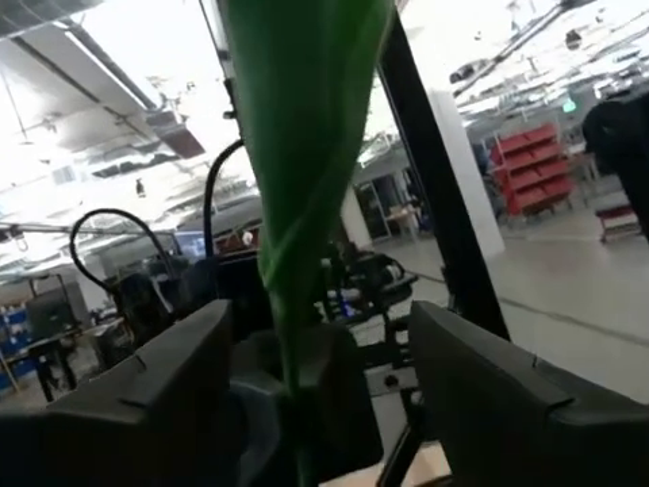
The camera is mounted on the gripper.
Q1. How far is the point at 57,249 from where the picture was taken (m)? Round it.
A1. 5.25 metres.

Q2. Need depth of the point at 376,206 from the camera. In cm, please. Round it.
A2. Close to 462 centimetres.

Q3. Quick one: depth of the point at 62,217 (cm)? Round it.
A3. Somewhere near 524 centimetres.

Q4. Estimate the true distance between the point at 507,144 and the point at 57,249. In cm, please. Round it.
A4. About 563 centimetres.

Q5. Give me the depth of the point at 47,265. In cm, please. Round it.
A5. Roughly 515 centimetres.

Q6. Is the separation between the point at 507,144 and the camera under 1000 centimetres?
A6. Yes.

